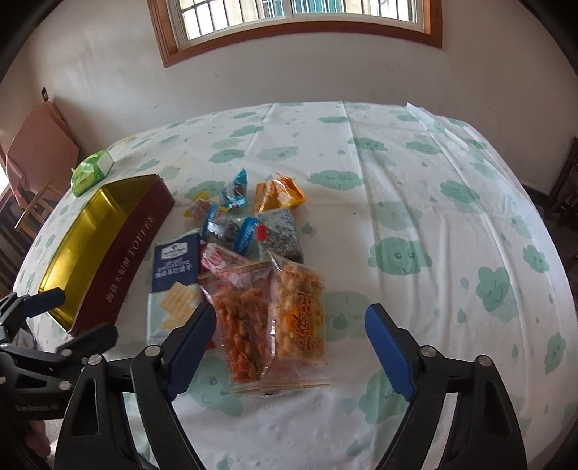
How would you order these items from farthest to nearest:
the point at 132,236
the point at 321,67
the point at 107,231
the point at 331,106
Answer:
the point at 321,67 > the point at 331,106 > the point at 107,231 > the point at 132,236

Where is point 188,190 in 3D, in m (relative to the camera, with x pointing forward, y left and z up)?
(0.303, 0.153, 0.082)

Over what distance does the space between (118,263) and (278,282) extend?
0.185 m

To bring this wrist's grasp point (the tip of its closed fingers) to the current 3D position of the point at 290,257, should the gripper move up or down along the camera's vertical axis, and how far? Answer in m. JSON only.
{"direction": "up", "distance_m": 0.026}

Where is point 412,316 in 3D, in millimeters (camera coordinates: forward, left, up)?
(160, -103, -60)

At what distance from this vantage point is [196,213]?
0.238 metres

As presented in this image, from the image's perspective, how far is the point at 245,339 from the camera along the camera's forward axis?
0.476 feet

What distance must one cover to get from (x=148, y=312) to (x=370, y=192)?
269mm

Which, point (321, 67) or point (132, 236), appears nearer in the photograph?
point (132, 236)

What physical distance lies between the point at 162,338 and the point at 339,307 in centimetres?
14.6

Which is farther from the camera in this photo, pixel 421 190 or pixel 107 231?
pixel 107 231

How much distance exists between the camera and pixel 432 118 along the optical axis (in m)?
0.358

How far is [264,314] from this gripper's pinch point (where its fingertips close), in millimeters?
32

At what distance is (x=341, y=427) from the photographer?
11.7 cm

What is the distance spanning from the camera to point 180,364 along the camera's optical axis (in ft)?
0.226

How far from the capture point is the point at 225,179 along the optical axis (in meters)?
0.304

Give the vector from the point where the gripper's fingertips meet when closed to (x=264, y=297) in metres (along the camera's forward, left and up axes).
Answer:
(0.029, 0.019, -0.001)

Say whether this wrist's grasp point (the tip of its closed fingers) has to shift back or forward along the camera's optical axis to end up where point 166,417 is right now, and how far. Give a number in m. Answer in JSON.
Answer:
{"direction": "back", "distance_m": 0.088}

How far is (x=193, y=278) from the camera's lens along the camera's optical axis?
17.5 centimetres

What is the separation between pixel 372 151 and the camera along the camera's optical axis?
311mm

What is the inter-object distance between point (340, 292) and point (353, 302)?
0.014 meters

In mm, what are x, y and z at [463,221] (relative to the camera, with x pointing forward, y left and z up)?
(210, -213, 28)

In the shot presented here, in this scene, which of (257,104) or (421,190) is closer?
(421,190)

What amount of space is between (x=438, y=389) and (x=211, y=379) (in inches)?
6.34

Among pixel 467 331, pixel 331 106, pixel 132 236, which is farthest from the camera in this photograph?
pixel 331 106

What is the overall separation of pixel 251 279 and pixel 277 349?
0.057m

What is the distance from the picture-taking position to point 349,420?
11.9 centimetres
